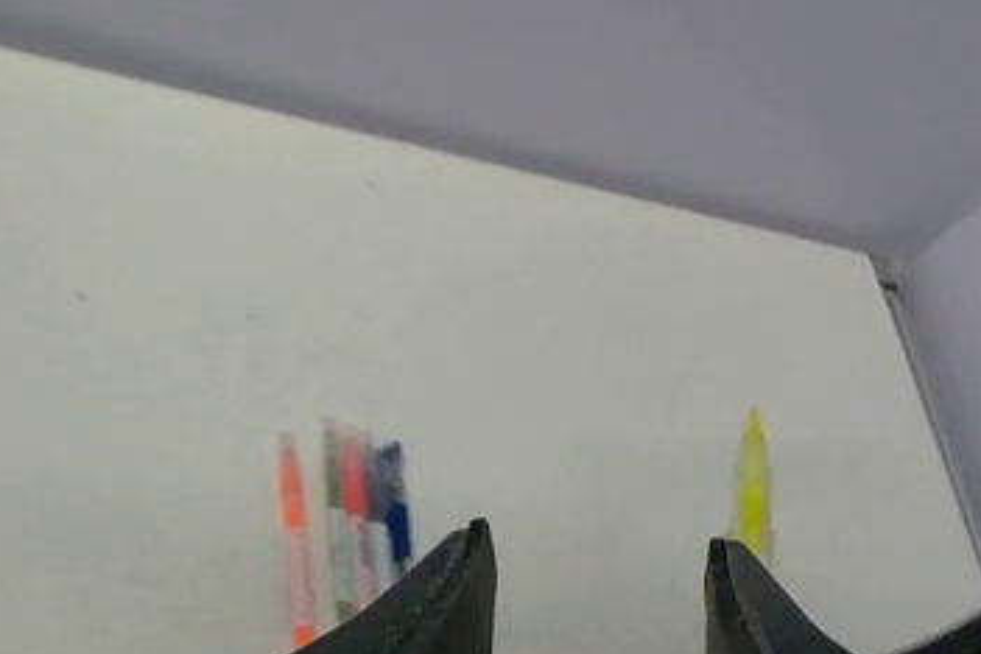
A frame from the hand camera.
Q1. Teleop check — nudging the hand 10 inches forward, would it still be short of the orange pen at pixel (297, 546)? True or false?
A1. False.

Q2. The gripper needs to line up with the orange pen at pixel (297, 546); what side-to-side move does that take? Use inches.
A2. In the left-right direction, the orange pen at pixel (297, 546) is displaced from the claw by 6.4 inches to the left.

